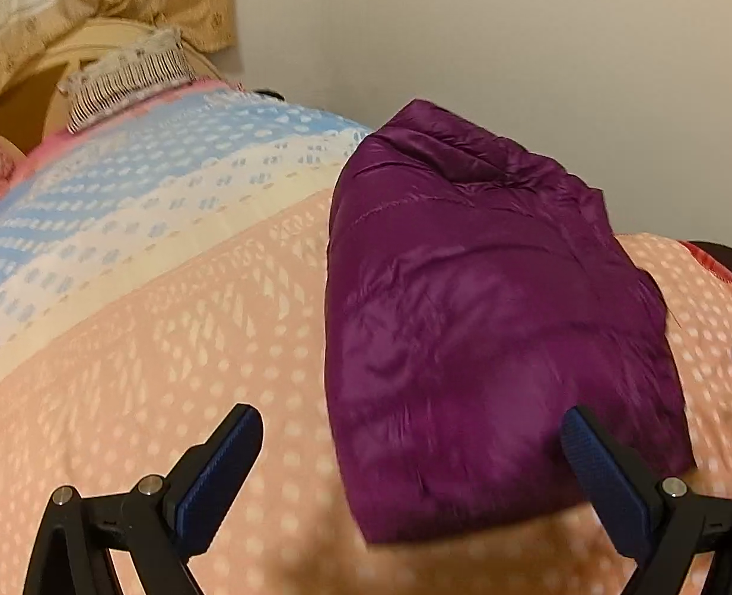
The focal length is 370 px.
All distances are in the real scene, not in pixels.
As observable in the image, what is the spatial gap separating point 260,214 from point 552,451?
1.194ft

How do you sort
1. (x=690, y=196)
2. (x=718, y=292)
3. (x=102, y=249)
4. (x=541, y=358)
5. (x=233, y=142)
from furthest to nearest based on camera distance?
1. (x=690, y=196)
2. (x=233, y=142)
3. (x=102, y=249)
4. (x=718, y=292)
5. (x=541, y=358)

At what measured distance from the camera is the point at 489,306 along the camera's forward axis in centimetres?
13.2

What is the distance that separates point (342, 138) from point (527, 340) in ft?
1.694

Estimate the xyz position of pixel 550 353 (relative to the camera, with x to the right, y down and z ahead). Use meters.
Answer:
(0.063, 0.020, 0.113)

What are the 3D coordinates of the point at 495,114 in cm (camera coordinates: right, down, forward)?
(43.2, -63.6, 109.4)

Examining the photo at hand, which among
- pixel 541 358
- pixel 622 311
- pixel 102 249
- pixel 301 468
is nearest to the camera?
pixel 541 358

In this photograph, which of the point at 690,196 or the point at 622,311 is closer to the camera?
the point at 622,311

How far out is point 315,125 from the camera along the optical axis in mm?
601

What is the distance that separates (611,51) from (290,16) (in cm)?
142.5

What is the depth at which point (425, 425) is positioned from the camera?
0.119m

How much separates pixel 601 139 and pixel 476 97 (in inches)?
18.70

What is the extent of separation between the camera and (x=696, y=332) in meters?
0.198

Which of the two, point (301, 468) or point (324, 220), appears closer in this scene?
point (301, 468)

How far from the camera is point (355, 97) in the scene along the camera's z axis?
1588 millimetres

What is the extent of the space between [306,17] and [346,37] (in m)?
0.266

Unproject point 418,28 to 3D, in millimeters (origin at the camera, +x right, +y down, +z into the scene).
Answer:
(167, -1021, 1105)

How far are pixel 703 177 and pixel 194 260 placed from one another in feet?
3.723

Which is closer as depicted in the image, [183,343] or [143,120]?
[183,343]

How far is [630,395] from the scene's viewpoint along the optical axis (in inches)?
4.19

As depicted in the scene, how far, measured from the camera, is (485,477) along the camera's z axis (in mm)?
104

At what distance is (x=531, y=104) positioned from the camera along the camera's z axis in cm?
96.4

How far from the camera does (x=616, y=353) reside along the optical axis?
11.6 cm
